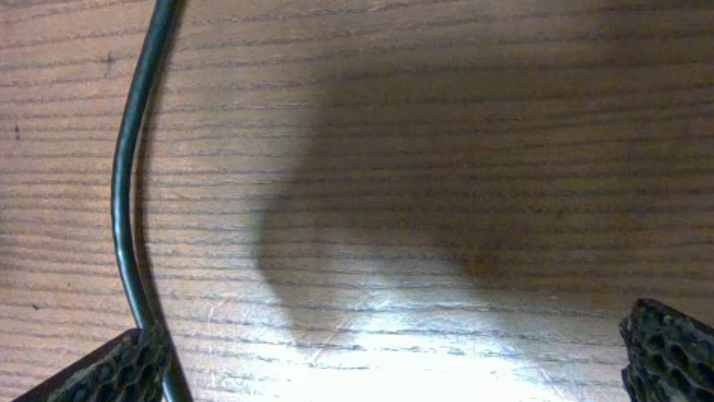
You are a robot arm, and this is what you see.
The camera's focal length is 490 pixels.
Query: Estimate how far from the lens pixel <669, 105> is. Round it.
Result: The z-distance from the camera to pixel <669, 105> is 10 cm.
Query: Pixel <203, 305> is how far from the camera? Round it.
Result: Looking through the camera, pixel <203, 305> is about 13 cm away.
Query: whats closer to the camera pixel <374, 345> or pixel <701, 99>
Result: Between pixel <374, 345> and pixel <701, 99>, the one that comes first in depth is pixel <701, 99>.
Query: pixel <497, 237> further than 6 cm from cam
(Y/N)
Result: Y
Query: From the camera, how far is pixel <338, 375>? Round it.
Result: Pixel <338, 375> is at a depth of 13 cm.
